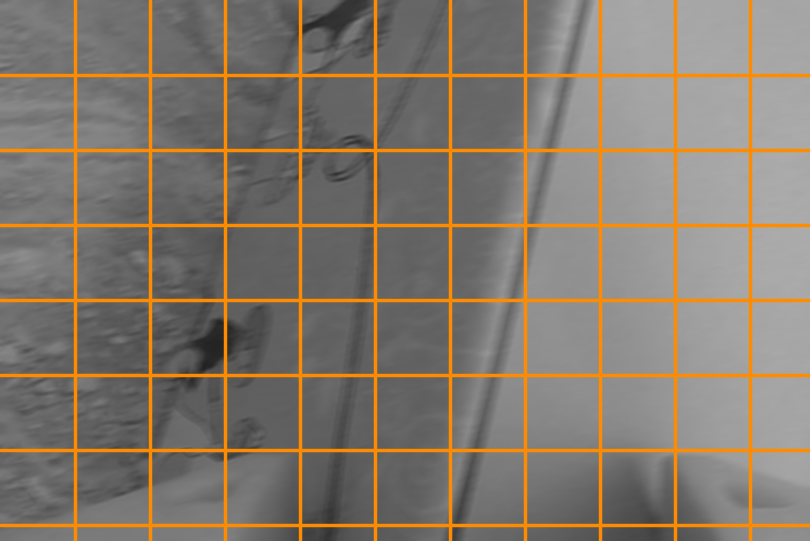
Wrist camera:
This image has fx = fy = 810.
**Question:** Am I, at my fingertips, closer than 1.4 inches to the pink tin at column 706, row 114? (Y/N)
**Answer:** N.

